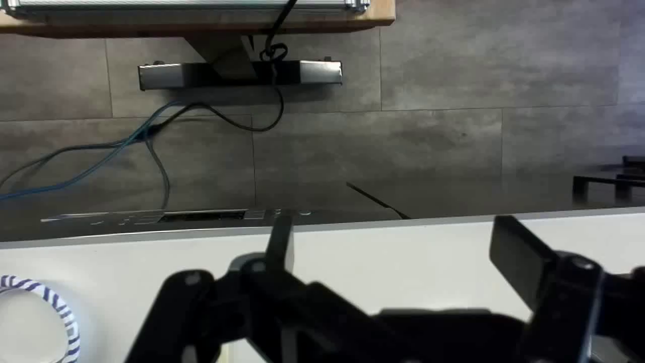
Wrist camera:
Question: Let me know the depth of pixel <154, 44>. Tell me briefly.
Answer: Pixel <154, 44> has a depth from the camera of 123.4 centimetres.

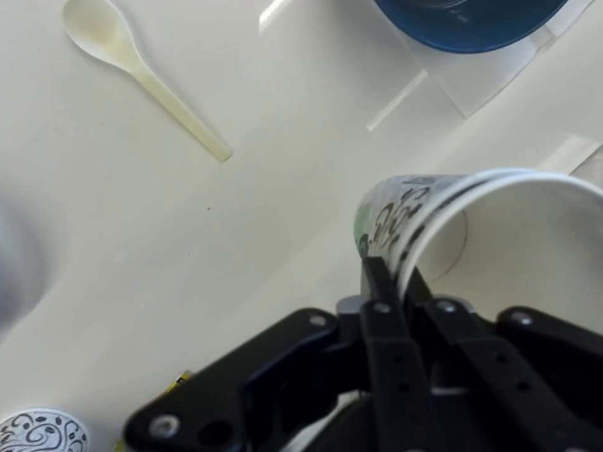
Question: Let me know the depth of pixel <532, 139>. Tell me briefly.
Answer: Pixel <532, 139> has a depth from the camera of 42.4 centimetres.

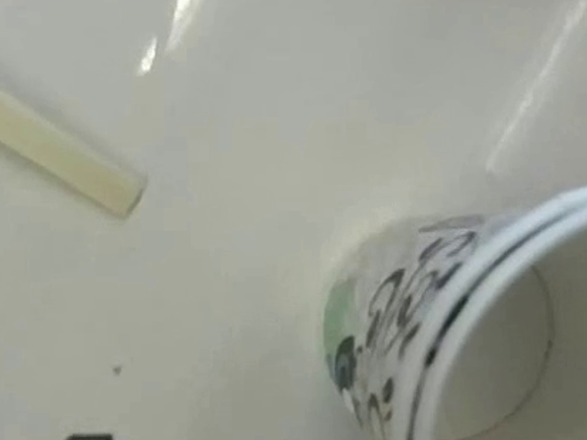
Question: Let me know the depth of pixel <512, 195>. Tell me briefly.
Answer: Pixel <512, 195> has a depth from the camera of 30.7 centimetres.

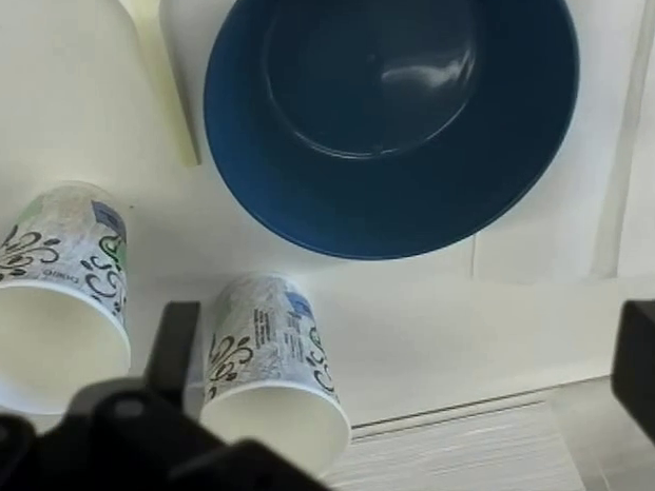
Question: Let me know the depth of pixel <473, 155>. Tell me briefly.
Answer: Pixel <473, 155> has a depth from the camera of 42.8 centimetres.

